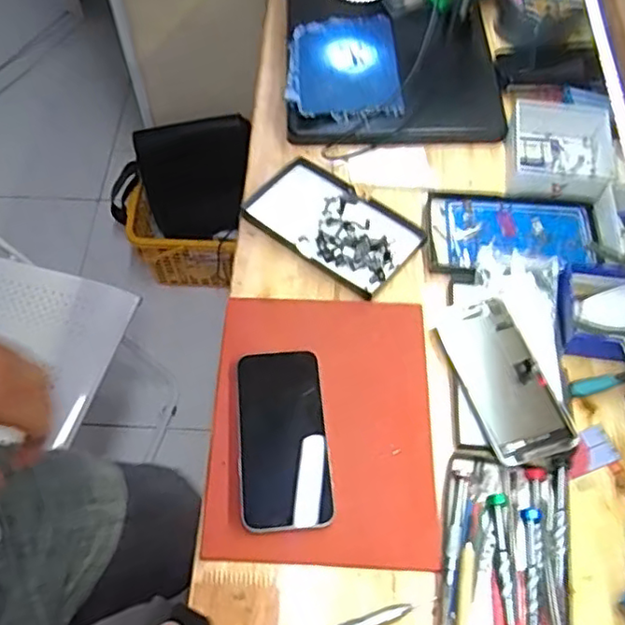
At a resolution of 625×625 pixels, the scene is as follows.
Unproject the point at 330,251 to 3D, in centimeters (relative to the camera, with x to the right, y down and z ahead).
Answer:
(1.8, -6.4, 67.2)

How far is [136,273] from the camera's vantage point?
1.474m

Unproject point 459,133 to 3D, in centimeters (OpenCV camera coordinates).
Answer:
(17.0, -20.8, 74.9)

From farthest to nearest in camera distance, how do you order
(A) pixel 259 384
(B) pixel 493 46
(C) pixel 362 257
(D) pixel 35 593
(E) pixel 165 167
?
1. (E) pixel 165 167
2. (B) pixel 493 46
3. (C) pixel 362 257
4. (A) pixel 259 384
5. (D) pixel 35 593

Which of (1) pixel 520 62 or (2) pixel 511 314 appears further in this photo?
(1) pixel 520 62

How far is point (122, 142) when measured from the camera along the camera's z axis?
1708mm

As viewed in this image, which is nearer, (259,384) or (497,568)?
(497,568)

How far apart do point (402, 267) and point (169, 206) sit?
2.667ft

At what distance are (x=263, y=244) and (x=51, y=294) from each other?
1.606 feet

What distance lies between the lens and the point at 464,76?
84.1 centimetres

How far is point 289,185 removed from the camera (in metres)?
0.715

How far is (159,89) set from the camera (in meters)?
1.350

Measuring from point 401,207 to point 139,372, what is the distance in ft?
2.869

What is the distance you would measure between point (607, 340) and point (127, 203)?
3.582ft

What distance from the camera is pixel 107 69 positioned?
1783 mm

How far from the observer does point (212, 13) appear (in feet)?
3.907

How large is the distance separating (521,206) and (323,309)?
254 millimetres

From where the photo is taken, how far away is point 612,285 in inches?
25.22

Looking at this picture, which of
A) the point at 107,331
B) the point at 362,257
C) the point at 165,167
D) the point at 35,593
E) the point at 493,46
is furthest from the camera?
the point at 165,167

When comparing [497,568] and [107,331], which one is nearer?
[497,568]

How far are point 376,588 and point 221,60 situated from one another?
1.075m

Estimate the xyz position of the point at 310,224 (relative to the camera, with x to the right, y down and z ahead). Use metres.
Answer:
(-0.002, -0.094, 0.686)

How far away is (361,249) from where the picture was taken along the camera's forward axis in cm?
67.3
